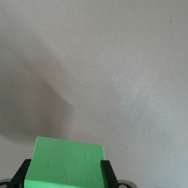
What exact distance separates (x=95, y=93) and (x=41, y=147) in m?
0.10

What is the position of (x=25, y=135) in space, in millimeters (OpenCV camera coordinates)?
(-85, 51, 232)

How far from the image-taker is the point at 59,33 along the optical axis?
0.20m

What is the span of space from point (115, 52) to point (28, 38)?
0.10 meters

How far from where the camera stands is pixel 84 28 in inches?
8.13

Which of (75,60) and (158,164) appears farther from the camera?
(158,164)

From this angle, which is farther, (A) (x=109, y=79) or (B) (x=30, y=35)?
(A) (x=109, y=79)

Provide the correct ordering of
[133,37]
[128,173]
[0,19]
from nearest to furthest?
1. [0,19]
2. [133,37]
3. [128,173]

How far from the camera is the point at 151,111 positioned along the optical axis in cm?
25.4

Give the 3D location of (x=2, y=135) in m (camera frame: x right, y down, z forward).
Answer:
(-0.112, 0.050, 0.226)

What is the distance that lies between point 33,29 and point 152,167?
0.24 metres

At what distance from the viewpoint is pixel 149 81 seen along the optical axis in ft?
0.79

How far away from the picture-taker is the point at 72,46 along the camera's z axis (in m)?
0.21

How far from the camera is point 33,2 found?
190 millimetres

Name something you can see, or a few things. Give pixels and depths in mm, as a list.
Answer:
- green block (65, 173): 134 mm

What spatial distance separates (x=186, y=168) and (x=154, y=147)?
7.0 cm

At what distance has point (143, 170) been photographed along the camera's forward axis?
0.928ft

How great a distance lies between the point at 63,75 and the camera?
0.715 ft
